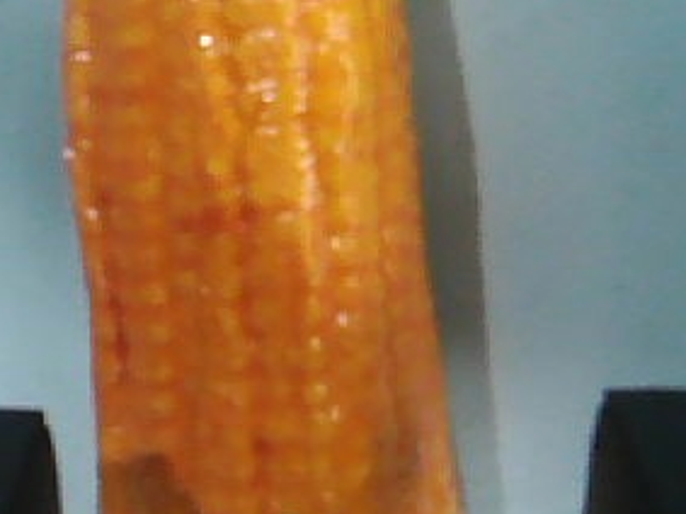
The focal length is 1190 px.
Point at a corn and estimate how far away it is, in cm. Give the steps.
Pixel: (282, 495)
Edges: (87, 257), (420, 224)
Size in the image = √((420 - 87)² + (257 - 224)²) = 335 px
Physical size ≈ 4.1 cm
Distance from the camera = focal length × physical size / size in the image = 1190 × 4.1 / 335 = 14.6 cm
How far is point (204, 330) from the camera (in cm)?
13.7
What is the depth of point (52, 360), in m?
0.19
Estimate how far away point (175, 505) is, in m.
0.14
